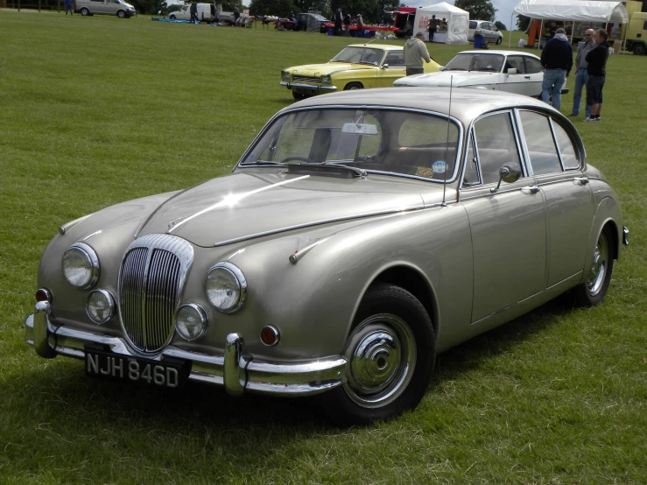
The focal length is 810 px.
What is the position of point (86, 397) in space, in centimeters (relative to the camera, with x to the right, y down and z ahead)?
(-121, 79, 414)

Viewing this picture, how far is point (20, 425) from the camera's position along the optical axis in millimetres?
3799

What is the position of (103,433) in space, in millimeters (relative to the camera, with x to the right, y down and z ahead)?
(-1009, 878, 3723)

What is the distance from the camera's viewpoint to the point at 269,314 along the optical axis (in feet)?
11.2

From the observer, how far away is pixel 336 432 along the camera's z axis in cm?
378

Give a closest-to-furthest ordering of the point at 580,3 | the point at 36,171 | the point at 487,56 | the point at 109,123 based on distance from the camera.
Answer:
the point at 36,171 → the point at 109,123 → the point at 487,56 → the point at 580,3

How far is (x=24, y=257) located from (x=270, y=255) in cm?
382

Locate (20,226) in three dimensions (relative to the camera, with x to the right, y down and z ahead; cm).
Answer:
(-285, -15, 763)

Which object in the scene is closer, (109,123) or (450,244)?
(450,244)

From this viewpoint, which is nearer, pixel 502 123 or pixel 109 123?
pixel 502 123

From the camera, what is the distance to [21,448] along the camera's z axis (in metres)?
3.57

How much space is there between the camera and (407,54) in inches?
733

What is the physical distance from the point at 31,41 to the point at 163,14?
5152cm

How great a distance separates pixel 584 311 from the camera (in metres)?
5.87

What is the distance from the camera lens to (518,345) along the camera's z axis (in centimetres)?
515

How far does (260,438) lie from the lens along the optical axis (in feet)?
12.2

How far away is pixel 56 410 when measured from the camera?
398 cm

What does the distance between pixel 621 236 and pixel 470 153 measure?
6.88ft

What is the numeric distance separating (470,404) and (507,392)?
277 millimetres

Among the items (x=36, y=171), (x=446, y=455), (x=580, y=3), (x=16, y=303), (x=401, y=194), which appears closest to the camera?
(x=446, y=455)

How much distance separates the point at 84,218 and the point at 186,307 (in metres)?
1.18

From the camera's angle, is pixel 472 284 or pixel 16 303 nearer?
pixel 472 284

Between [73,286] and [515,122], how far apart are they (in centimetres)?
290
